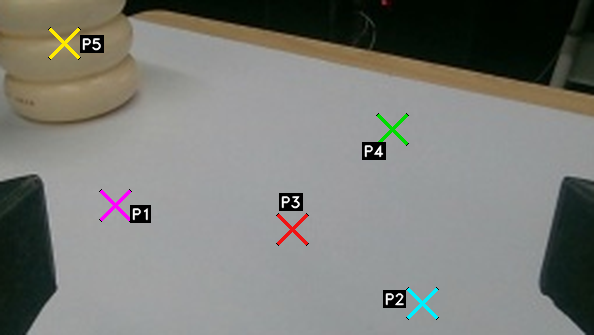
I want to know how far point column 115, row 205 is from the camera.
I'd say 27.5 centimeters.

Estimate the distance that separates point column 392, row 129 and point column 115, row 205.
Around 19.0 centimeters.

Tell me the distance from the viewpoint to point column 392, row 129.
The depth is 35.4 centimeters.

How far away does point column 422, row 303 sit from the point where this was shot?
Estimated at 21.9 centimeters.

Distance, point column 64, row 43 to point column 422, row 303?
Estimated: 27.6 centimeters.

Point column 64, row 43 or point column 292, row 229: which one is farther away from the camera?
Point column 64, row 43, by depth.

